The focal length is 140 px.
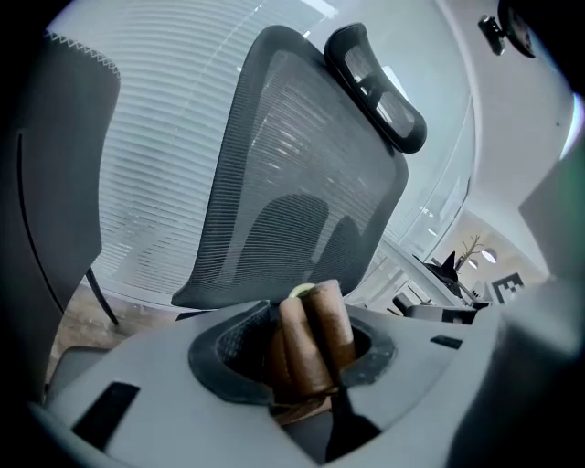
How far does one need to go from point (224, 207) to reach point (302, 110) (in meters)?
0.197

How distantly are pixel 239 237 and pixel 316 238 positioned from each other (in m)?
0.144

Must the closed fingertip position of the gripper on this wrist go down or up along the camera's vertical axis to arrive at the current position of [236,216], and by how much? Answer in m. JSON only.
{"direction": "up", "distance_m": 0.077}

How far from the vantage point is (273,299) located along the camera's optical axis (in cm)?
26.6

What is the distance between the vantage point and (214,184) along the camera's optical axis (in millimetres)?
146

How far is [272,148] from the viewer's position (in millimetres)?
181

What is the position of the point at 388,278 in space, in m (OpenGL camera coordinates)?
(0.996, -0.467, -1.228)

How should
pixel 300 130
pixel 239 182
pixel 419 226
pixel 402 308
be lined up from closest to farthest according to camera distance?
pixel 239 182, pixel 300 130, pixel 402 308, pixel 419 226

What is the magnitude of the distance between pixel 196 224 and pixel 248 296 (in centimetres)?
27.1

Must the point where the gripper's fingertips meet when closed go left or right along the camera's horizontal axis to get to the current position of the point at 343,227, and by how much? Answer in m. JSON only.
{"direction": "right", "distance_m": 0.104}

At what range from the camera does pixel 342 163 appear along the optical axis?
0.249 m

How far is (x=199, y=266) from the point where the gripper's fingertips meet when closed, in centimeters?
15.2

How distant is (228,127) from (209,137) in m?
0.194

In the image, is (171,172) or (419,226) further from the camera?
(419,226)

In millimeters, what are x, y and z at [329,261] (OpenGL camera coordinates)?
(85, -66, -312)

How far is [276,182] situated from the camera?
0.198m

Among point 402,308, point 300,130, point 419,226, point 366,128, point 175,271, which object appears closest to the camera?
point 300,130

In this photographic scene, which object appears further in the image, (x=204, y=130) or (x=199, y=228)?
(x=199, y=228)

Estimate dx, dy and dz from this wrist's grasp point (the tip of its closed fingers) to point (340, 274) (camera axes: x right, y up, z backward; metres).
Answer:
(0.120, -0.058, -0.242)

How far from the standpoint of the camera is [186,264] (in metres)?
0.389

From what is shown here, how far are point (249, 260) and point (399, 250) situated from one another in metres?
0.629

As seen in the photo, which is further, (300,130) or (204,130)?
(204,130)

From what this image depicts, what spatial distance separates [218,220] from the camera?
163 millimetres

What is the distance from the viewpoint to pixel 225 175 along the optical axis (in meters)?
0.153

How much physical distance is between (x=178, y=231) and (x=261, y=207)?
32.8cm

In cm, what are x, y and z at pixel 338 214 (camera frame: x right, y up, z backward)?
(9.6, 4.0, -27.8)

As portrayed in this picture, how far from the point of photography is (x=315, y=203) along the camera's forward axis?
0.241m
